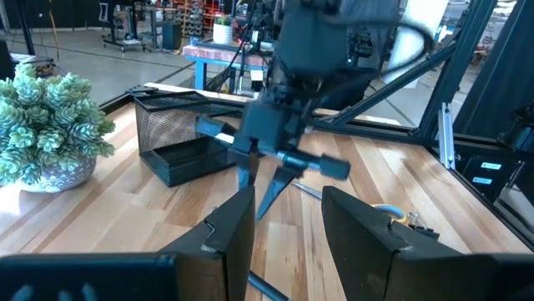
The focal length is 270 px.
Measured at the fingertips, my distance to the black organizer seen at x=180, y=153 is 365 mm.
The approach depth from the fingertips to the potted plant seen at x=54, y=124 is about 187 mm.
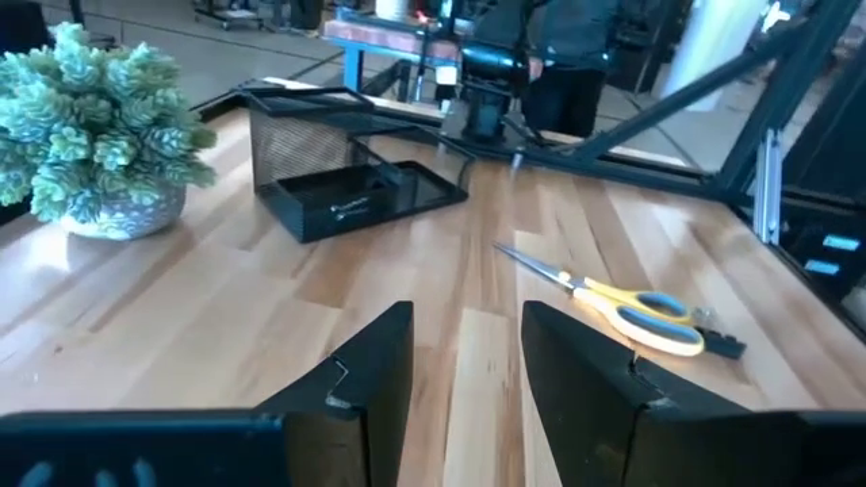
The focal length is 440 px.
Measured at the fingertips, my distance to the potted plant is 293 mm.
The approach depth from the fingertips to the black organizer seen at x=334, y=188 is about 329 mm.
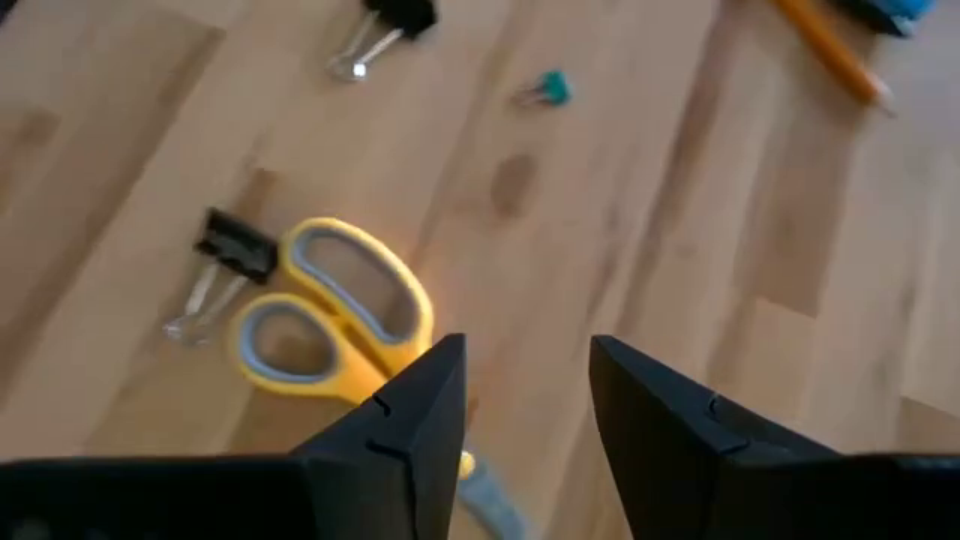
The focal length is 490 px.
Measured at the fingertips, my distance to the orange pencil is 255 mm.
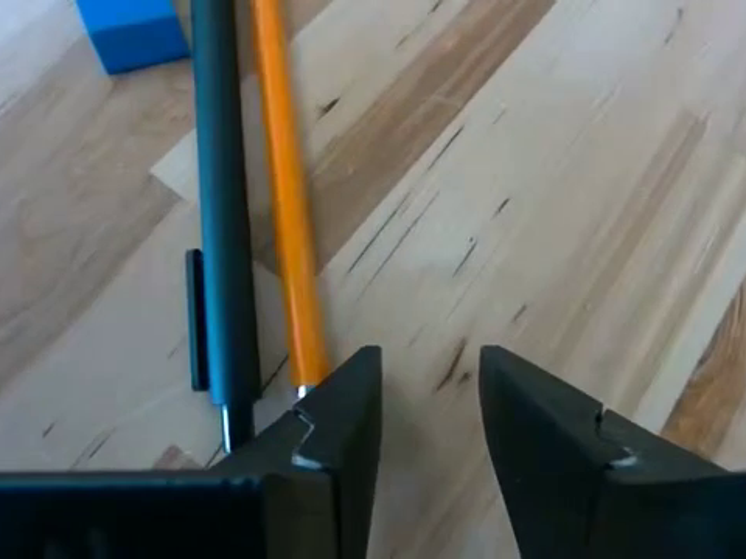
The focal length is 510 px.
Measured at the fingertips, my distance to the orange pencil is 42 mm.
